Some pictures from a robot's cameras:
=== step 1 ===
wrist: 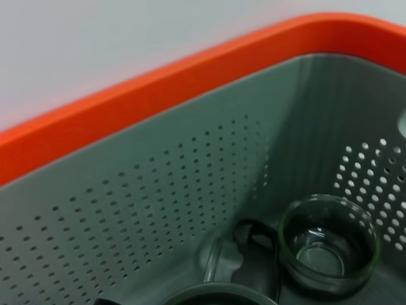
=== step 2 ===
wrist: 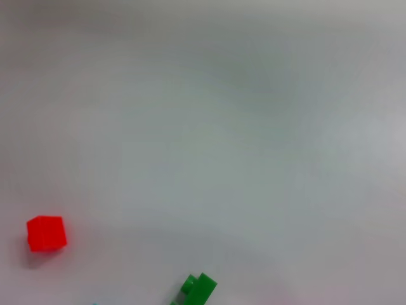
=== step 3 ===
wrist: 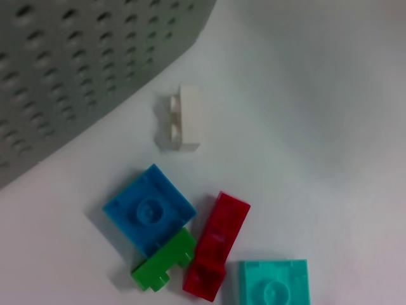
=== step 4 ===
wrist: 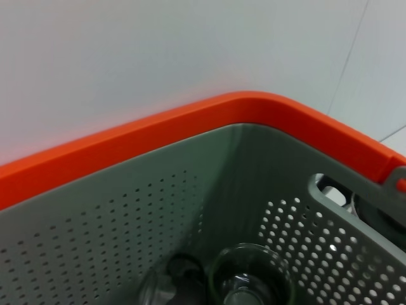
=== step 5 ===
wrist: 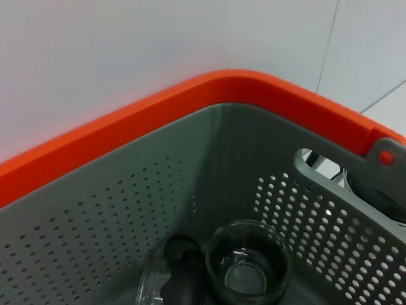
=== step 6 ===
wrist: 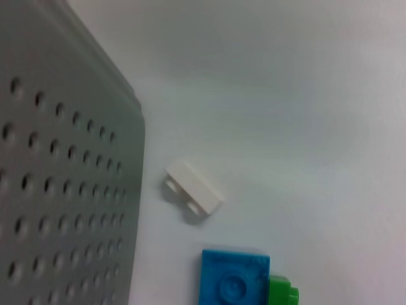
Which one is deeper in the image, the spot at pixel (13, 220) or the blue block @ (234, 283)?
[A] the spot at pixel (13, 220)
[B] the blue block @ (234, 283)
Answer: [B]
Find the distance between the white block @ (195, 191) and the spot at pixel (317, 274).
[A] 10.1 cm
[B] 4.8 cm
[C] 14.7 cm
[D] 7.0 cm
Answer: [D]
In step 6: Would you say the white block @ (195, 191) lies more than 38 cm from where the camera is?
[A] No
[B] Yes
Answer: [A]
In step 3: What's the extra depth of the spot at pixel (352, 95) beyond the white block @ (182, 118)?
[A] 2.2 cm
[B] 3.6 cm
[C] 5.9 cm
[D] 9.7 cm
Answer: [B]
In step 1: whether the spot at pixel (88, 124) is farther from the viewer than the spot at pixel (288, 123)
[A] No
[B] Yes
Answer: [A]
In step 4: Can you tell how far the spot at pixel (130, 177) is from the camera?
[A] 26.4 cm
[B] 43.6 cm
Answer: [A]
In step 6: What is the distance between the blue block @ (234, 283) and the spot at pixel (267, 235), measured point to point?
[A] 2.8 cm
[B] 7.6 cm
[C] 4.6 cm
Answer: [A]
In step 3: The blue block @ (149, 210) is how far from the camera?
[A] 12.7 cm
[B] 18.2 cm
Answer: [B]
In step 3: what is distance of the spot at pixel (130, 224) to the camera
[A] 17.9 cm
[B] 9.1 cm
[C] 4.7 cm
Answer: [A]
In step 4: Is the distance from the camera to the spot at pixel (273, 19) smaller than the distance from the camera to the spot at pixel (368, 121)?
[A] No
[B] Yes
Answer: [B]
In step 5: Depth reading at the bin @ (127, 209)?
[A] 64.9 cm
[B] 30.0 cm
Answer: [B]
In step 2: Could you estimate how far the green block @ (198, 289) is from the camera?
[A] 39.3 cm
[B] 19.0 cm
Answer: [B]
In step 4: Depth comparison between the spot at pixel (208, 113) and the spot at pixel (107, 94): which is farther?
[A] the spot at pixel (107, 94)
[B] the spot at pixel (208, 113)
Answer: [B]
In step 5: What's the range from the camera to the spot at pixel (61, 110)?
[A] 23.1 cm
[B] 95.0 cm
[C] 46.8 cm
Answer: [A]
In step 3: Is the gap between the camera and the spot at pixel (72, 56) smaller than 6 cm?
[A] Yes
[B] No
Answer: [B]
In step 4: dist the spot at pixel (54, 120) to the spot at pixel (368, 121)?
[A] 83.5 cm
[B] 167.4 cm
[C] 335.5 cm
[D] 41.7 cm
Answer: [D]
